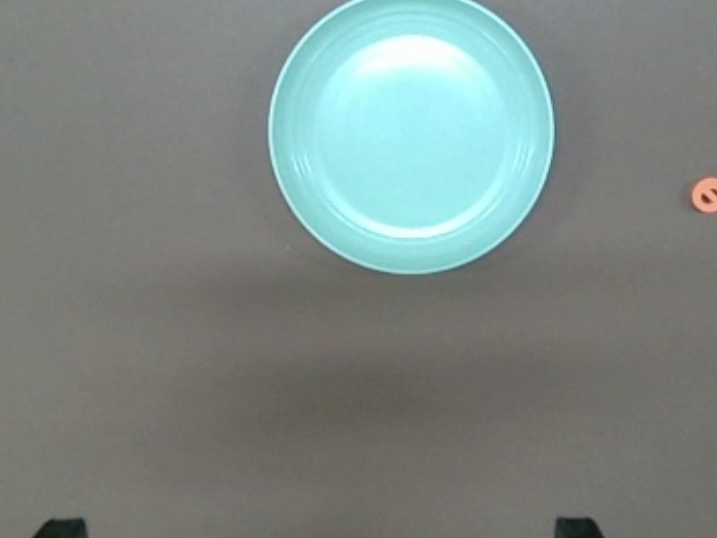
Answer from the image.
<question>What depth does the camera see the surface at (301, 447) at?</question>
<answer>62.5 cm</answer>
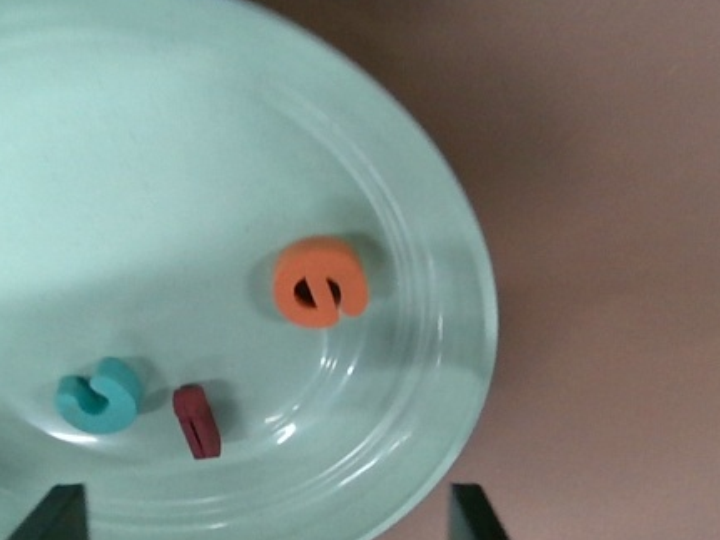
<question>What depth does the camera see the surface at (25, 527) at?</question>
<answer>12.5 cm</answer>
